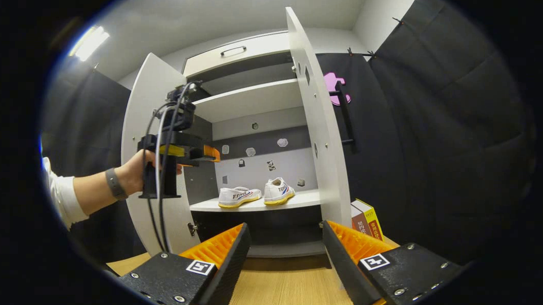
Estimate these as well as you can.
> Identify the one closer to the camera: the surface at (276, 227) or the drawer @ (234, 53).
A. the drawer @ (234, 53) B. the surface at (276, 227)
A.
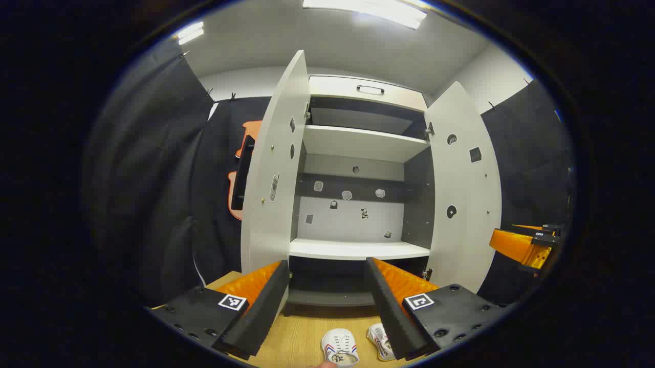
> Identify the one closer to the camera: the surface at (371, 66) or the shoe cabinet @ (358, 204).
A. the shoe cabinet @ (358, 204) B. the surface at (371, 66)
A.
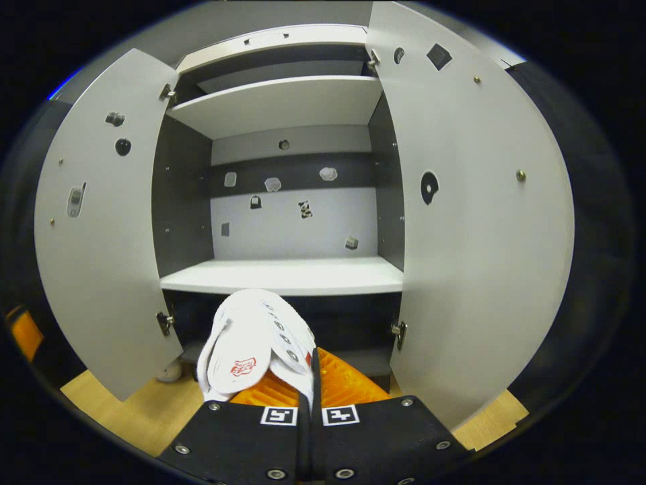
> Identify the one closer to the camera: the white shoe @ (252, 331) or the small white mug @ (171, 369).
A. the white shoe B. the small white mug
A.
